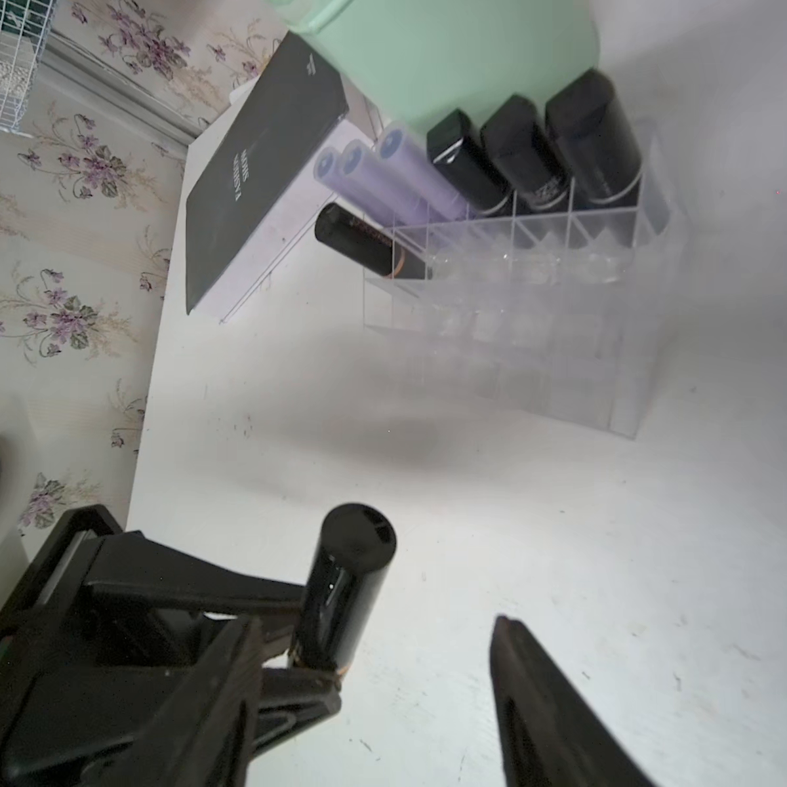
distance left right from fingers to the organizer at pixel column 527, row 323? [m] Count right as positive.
0.084

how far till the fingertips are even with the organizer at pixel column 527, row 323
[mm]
167

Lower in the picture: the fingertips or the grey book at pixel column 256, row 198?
The fingertips

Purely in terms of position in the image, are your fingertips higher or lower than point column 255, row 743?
Higher

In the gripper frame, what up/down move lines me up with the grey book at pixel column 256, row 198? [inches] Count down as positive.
-2.2

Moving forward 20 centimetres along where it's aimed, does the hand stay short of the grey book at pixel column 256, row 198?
Yes

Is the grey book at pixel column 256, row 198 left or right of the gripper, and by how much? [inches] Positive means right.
-4.2

